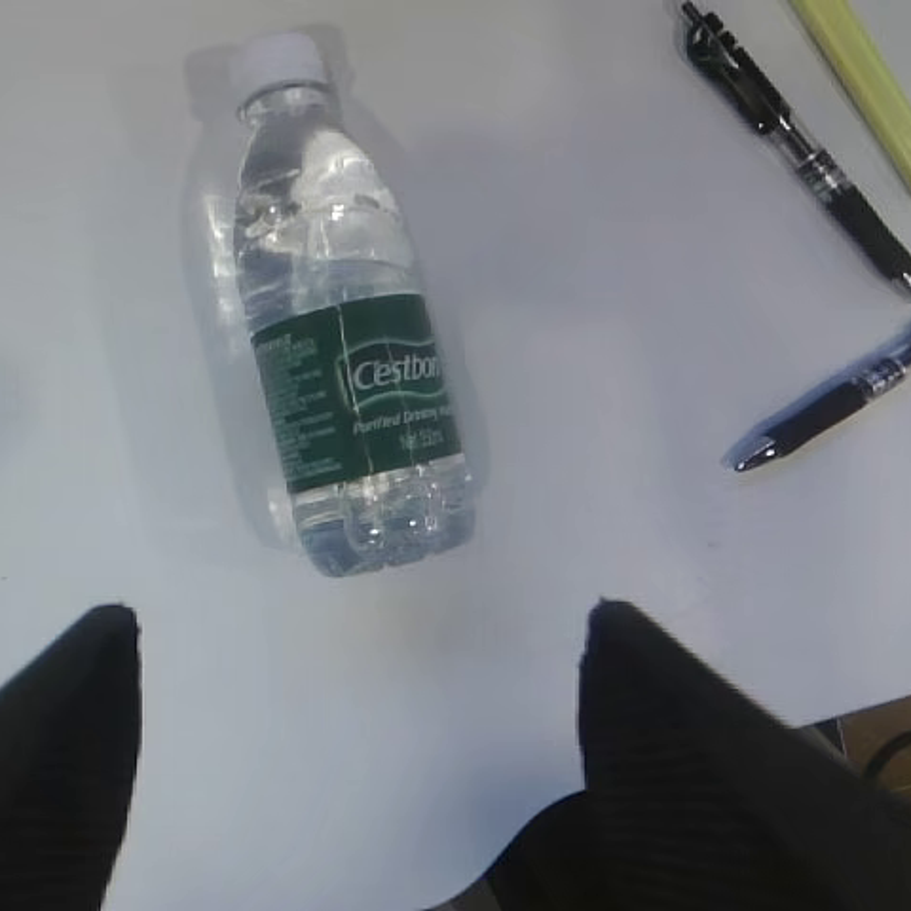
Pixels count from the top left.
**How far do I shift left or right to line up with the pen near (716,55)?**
Something like 13.5 cm right.

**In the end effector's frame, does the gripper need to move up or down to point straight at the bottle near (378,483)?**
Move down.

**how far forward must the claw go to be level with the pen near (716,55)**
Close to 27.7 cm.

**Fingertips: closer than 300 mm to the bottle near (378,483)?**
Yes

